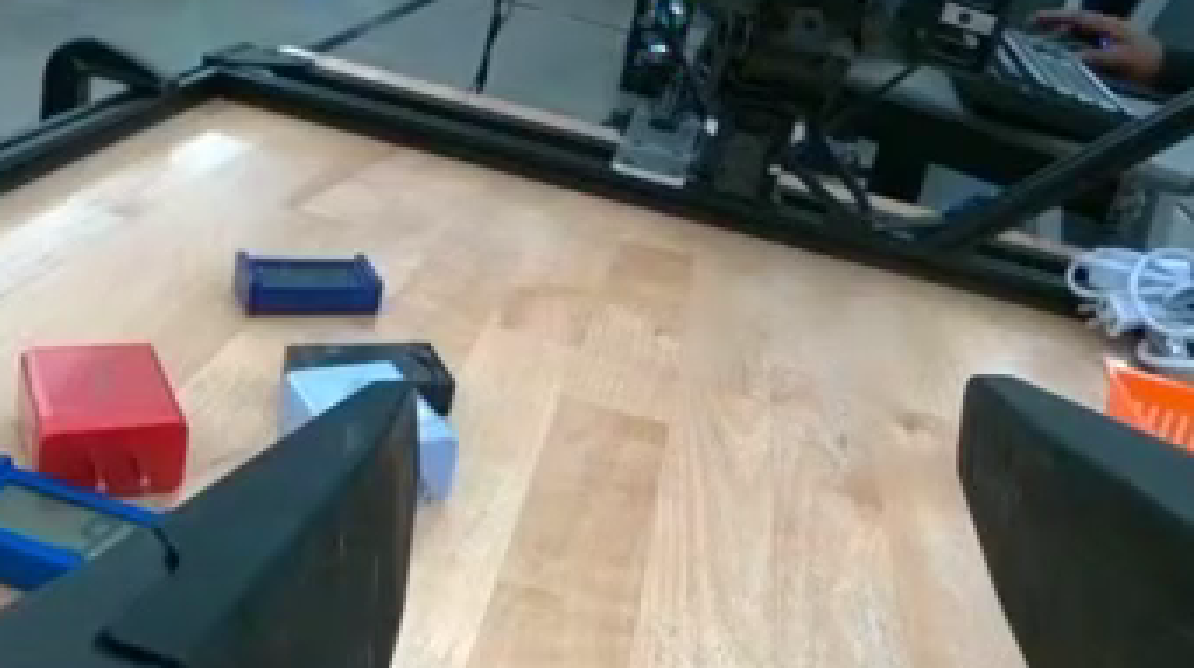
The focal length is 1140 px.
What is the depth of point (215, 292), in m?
0.522
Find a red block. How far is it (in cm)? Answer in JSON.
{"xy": [99, 414], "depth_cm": 36.6}
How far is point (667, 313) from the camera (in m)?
0.610
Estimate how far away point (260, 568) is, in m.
0.069
